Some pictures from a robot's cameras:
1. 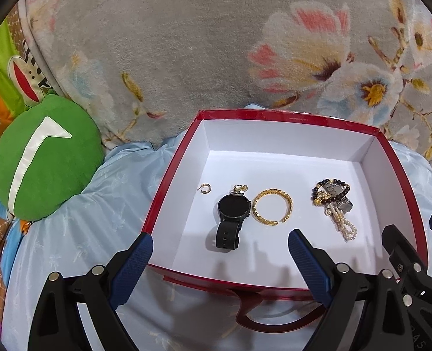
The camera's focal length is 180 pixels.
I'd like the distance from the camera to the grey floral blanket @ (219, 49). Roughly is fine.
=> 23 cm
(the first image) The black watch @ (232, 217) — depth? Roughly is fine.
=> 23 cm
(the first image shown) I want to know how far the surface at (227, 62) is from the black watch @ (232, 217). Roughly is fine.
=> 24 cm
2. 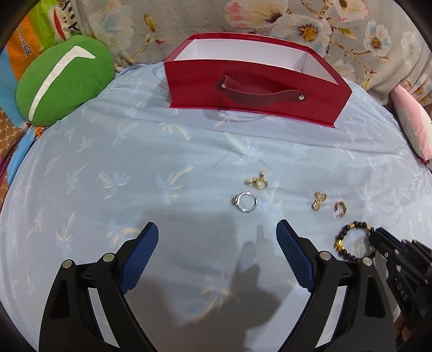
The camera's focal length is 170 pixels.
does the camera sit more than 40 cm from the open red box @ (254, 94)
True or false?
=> false
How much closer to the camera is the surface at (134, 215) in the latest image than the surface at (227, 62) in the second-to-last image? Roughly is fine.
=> 10 cm
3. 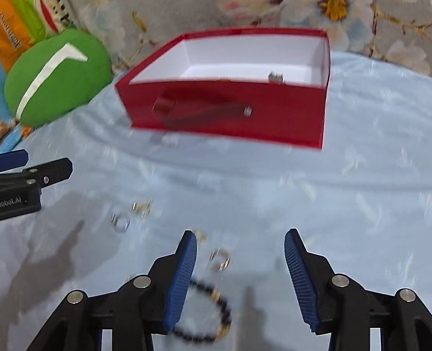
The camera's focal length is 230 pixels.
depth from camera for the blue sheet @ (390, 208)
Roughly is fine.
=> 20 cm
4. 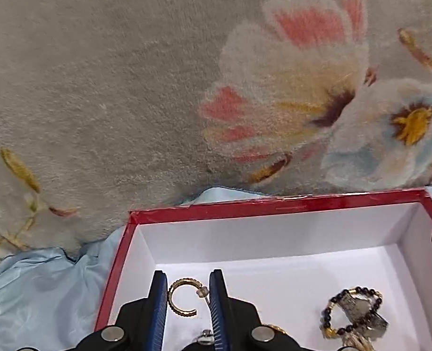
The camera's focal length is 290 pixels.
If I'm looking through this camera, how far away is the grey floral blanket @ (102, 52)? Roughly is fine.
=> 22 cm
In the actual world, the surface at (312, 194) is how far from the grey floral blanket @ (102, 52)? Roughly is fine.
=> 30 cm
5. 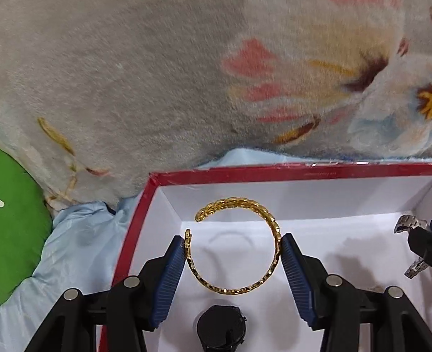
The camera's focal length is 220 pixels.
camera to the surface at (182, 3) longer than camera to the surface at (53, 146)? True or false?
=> false
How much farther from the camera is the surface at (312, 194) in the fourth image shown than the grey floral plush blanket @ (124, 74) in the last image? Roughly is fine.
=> 20 cm
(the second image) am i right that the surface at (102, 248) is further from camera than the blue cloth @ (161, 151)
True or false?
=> false
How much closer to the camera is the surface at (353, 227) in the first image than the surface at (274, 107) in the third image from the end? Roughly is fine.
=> 8 cm
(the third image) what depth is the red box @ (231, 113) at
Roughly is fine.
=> 30 cm
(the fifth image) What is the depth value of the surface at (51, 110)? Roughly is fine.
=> 19 cm
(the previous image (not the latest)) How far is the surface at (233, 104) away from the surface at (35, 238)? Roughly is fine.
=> 33 cm
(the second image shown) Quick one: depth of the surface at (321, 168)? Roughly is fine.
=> 19 cm
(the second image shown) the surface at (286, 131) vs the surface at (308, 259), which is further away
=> the surface at (286, 131)
